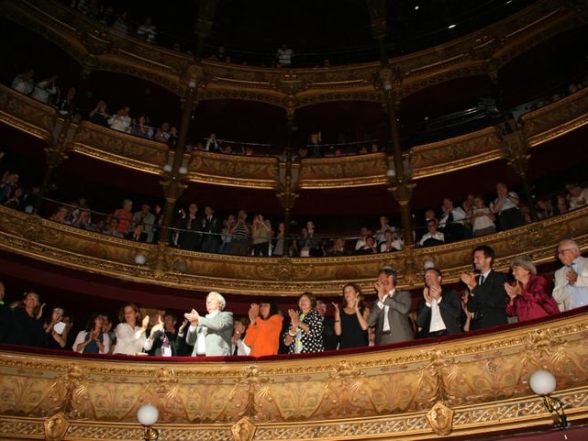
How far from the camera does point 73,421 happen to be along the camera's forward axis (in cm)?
660

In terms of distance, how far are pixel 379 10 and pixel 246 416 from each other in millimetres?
14918

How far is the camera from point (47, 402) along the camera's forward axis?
667cm

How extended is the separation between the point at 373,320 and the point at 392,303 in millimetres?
363

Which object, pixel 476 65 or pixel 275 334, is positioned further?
pixel 476 65

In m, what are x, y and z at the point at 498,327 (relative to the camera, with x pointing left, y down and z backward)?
(-2.12, 1.11, -5.79)

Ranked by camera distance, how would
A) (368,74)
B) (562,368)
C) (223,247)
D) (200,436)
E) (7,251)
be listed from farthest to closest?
(368,74), (223,247), (7,251), (200,436), (562,368)

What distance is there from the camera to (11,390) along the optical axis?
6640 mm

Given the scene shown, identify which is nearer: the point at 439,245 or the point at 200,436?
the point at 200,436

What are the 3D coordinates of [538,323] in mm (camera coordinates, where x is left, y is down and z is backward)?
(-2459, 1035, -5626)

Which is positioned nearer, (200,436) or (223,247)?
(200,436)

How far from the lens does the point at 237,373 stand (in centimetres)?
676

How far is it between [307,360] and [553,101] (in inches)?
453

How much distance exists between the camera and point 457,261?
13558mm

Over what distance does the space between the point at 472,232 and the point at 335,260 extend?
3.50 m

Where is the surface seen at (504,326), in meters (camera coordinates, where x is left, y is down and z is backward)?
(-2.16, 1.09, -5.74)

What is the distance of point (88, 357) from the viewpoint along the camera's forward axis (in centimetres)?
693

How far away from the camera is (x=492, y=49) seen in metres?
16.2

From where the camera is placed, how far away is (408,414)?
19.8 ft

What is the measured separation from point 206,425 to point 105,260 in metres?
7.61

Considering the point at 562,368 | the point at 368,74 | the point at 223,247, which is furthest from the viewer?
the point at 368,74

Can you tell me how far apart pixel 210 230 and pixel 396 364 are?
9.45 m

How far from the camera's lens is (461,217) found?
1436cm
